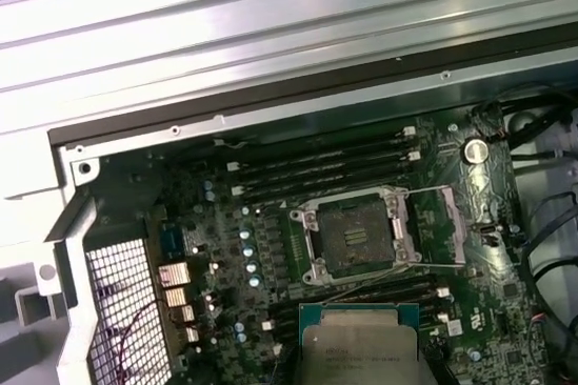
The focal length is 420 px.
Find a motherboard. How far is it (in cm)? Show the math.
Position in the image: (392, 211)
Opposite edges: (166, 297), (516, 255)
Apparent size = sqrt((516 - 166)**2 + (297 - 255)**2) = 353 px
Real size ~ 29.3 cm
Distance = focal length * real size / apparent size = 420 * 29.3 / 353 = 34.9 cm
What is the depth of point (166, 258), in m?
0.348
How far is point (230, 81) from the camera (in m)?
0.377
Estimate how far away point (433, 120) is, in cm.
35.5
